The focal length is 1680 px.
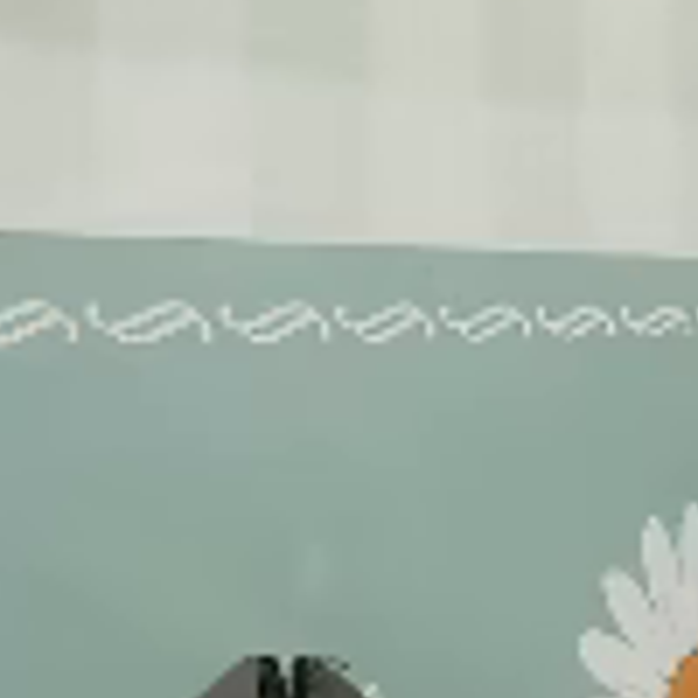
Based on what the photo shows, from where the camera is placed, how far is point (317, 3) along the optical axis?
0.401 m

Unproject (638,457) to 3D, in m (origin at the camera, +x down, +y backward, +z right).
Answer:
(0.030, -0.469, 0.081)

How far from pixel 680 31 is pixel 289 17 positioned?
14.7 cm

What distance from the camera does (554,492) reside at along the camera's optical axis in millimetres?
446

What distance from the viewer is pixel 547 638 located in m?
0.441

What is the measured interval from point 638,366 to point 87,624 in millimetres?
191

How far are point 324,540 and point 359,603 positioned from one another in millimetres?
19

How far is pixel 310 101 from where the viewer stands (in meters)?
0.398

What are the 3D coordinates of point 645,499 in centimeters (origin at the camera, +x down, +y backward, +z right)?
(4.2, -47.0, 8.3)

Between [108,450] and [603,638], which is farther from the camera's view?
[603,638]

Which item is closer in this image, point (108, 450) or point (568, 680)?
point (108, 450)

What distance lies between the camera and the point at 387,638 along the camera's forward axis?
0.403 m

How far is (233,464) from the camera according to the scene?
1.233 ft

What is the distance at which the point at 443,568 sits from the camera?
41.7 cm

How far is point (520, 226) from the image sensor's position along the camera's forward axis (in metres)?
0.443

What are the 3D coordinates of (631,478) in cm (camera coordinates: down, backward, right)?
(3.6, -46.7, 7.8)

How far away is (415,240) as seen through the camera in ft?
1.370

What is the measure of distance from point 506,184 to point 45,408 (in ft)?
0.496

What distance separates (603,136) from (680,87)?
3.8 cm

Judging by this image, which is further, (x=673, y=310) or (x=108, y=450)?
(x=673, y=310)

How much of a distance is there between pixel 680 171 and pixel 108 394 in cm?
20.7
